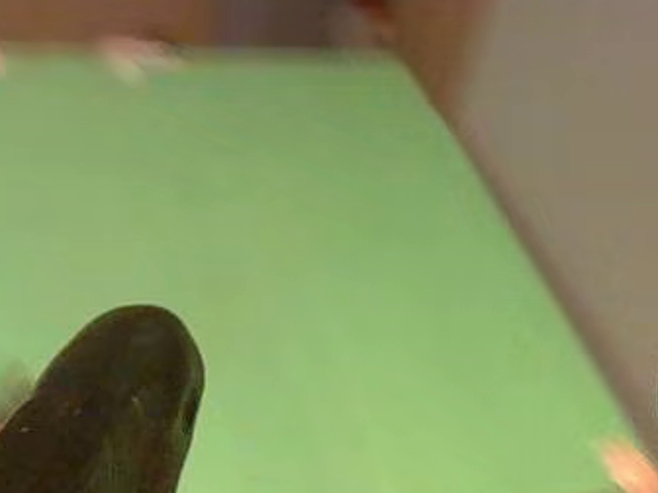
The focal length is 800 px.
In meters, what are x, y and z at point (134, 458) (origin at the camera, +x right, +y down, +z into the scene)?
(-0.019, 0.020, 0.076)

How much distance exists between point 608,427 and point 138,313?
1.148ft

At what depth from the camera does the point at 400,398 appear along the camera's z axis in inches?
15.04

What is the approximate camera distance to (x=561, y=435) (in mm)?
381

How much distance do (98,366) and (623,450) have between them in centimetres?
35.7

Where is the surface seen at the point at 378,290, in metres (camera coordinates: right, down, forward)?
(0.028, 0.025, 0.442)

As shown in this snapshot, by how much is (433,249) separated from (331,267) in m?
0.068

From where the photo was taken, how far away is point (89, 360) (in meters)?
0.082

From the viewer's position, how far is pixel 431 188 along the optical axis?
20.87 inches

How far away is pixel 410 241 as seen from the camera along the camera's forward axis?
48.3cm

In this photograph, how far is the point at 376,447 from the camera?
1.175 feet

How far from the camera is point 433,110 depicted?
0.612m

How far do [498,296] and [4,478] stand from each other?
407 millimetres

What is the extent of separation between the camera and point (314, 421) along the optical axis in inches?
14.29

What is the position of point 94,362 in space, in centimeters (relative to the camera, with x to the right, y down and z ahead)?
(-2.4, 1.2, 8.2)

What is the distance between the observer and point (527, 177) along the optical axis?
493mm
